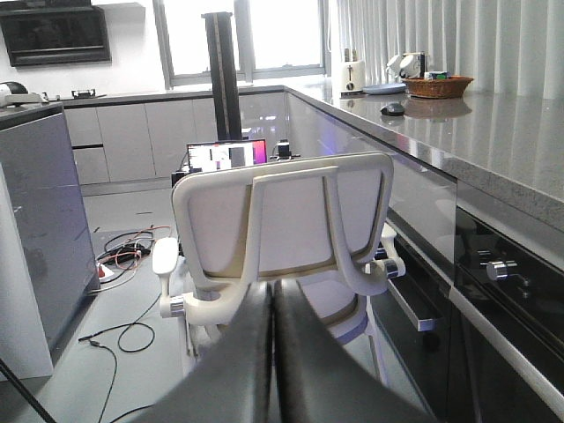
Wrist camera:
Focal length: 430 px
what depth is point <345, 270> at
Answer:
892 millimeters
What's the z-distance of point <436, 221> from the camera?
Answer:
986 millimeters
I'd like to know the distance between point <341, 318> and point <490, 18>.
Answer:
1493 millimeters
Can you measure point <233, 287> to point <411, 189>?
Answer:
537 millimeters
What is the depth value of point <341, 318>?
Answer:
1018 millimeters
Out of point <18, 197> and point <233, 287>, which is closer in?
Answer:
point <233, 287>
